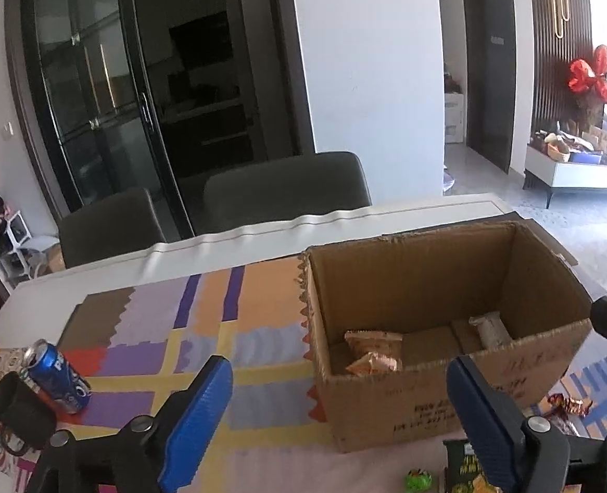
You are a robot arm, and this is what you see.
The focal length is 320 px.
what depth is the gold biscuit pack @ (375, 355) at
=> 0.292 metres
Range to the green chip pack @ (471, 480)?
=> 0.186 metres
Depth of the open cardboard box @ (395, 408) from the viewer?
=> 0.203 metres
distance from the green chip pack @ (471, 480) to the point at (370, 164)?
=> 1.335 metres
